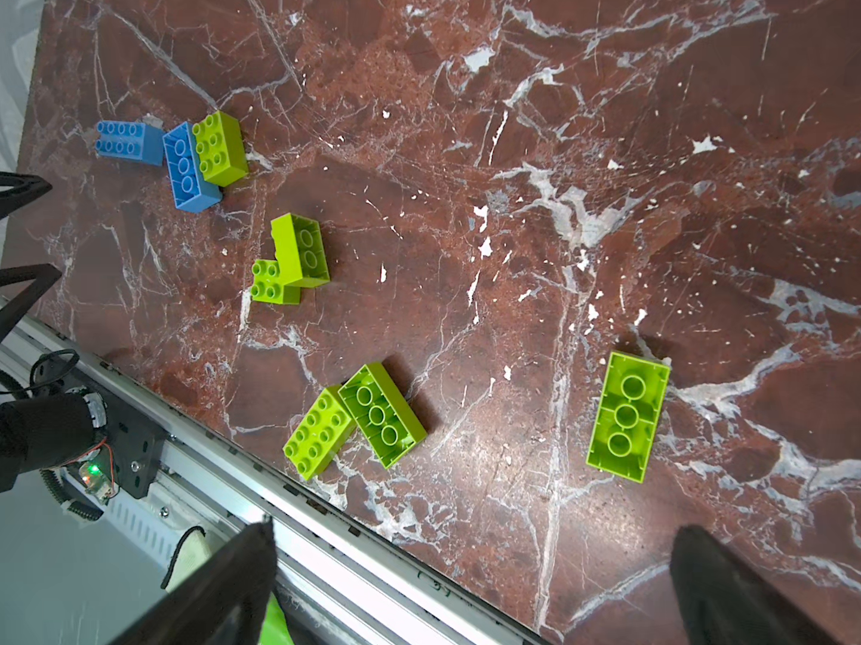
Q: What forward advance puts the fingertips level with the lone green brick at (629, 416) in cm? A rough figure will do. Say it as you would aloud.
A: twelve centimetres
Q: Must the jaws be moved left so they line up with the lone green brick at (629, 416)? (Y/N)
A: N
